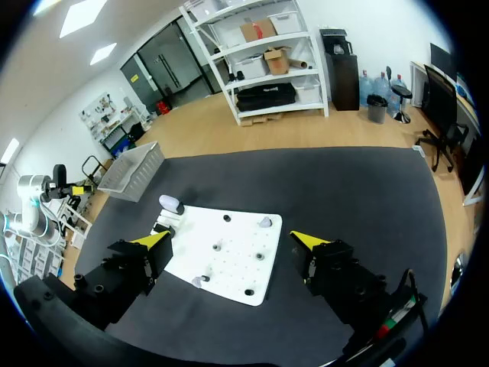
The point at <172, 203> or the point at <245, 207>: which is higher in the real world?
point at <172, 203>
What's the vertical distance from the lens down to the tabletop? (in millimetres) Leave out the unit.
260
